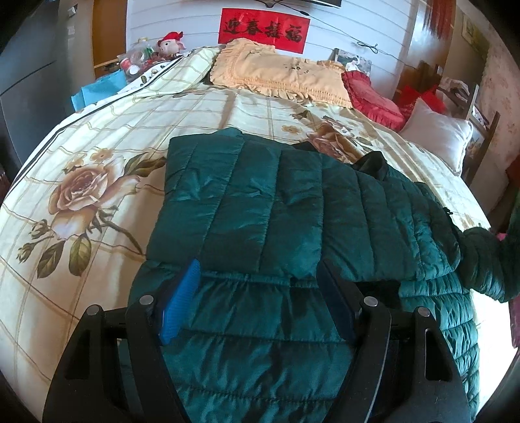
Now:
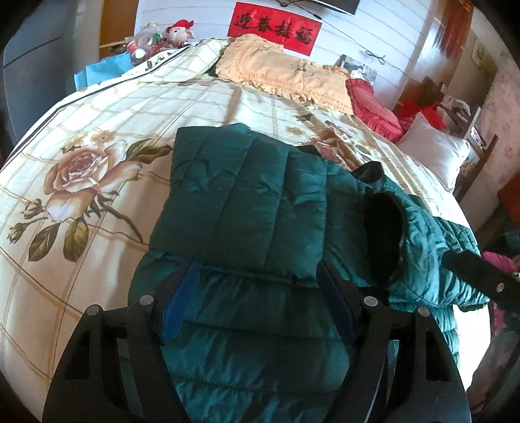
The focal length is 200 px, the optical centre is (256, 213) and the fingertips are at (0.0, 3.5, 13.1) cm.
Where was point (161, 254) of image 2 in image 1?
[157, 264]
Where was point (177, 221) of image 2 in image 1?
[169, 230]
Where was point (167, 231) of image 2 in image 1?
[162, 241]
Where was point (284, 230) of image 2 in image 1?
[278, 230]
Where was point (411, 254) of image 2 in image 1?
[418, 245]
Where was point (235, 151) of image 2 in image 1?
[225, 156]
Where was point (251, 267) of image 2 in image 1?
[245, 270]
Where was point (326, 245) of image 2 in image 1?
[324, 241]
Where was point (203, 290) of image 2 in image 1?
[197, 296]
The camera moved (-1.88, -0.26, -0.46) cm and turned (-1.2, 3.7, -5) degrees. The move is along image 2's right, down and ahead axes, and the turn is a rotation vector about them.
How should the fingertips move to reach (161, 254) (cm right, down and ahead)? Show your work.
Same point in image 1: (157, 264)
Lens distortion: too large to triangulate
Depth ≈ 15.3 cm
Right of the camera ≈ -8.0 cm
Down from the camera ≈ 3.5 cm
From the fingertips = (right, down, depth) - fingertips = (-8.0, 3.5, 15.3) - (0.0, 3.5, 13.1) = (-8.0, 0.0, 2.2) cm
Is that point where the fingertips would close? no
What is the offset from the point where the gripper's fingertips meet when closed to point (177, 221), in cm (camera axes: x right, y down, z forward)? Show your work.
Same point in image 1: (169, 230)
Lens distortion: small
Corrected for the turn = (169, 230) rotated by (1.2, -3.7, 5) degrees = (152, 218)
Parallax in x = 152 - 177 = -25 px
Pixels from centre = 152 - 256 = -104 px
Depth = (focal length · move right - pixels from centre · move ahead) / parallax = (200 · (-1.88) - (-104) · (-0.46)) / (-25) = (-376 - 47.84) / (-25) = -423.84 / (-25) = 17.0 cm
Right of the camera ≈ -7.1 cm
Down from the camera ≈ 0.6 cm
From the fingertips = (right, down, depth) - fingertips = (-7.1, 0.6, 17.0) - (0.0, 3.5, 13.1) = (-7.1, -2.9, 3.9) cm
Is that point where the fingertips would close? no
